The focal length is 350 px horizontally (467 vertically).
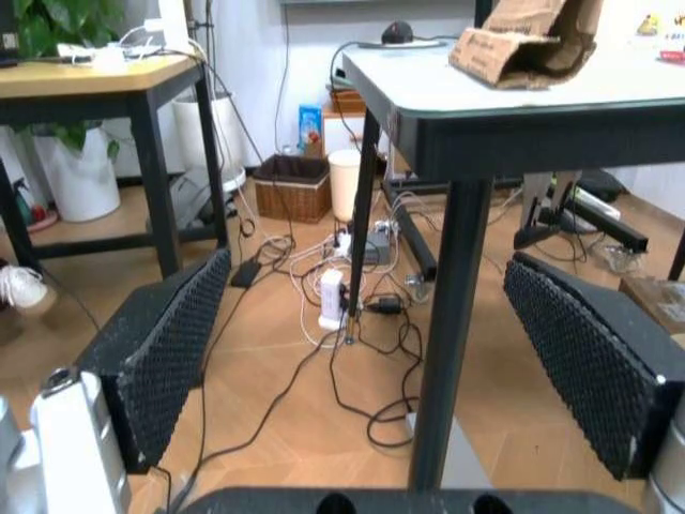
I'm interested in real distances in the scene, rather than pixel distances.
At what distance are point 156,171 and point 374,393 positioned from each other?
799mm

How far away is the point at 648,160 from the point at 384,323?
1102mm

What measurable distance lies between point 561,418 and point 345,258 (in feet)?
3.354

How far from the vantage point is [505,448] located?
3.192 ft

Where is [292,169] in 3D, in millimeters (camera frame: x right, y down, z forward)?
(-324, -442, 2264)

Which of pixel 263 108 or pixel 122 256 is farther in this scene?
pixel 263 108

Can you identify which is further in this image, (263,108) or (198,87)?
(263,108)

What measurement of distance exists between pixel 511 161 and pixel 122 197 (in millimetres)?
2769

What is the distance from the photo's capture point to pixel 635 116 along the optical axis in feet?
0.920

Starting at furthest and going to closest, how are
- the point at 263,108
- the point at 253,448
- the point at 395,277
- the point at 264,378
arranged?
1. the point at 263,108
2. the point at 395,277
3. the point at 264,378
4. the point at 253,448

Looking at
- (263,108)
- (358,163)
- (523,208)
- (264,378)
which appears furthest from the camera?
(263,108)

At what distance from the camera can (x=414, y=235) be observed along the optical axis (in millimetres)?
1595

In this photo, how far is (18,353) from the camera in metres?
1.295

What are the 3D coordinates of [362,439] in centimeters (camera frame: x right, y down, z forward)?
(5.8, 38.9, 100.2)

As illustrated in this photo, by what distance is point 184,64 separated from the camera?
45.42 inches

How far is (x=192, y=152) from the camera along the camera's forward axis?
7.107ft

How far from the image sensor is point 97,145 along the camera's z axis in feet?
6.861

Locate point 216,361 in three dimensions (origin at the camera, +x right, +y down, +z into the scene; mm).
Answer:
(-452, 273, 1244)

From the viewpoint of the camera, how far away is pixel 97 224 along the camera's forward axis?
6.961 ft

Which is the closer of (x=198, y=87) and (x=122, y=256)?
(x=198, y=87)

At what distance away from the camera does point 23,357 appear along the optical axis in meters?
1.282

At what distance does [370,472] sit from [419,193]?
4.751 feet

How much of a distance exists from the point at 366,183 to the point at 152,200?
0.587m
